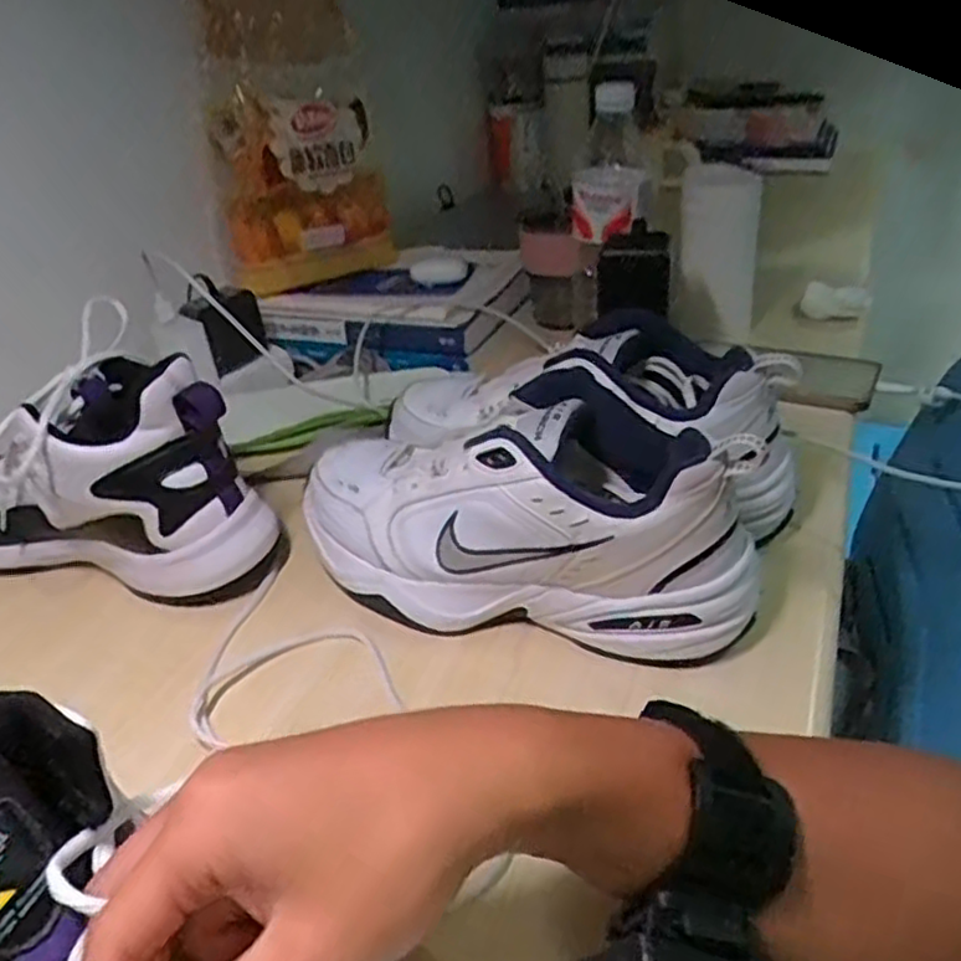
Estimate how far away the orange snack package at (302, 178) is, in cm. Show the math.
Edges: (240, 83), (277, 294)
Real size across the line of sight ≈ 21.0 cm
Apparent size = √((277 - 240)² + (294 - 83)²) = 214 px
Focal length ≈ 800 px
Depth = focal length · real size / apparent size = 800 · 21.0 / 214 = 78.5 cm
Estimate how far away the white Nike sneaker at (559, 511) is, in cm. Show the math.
Edges: (303, 494), (758, 558)
Real size across the line of sight ≈ 25.8 cm
Apparent size = √((758 - 303)² + (558 - 494)²) = 459 px
Depth = focal length · real size / apparent size = 800 · 25.8 / 459 = 45.0 cm
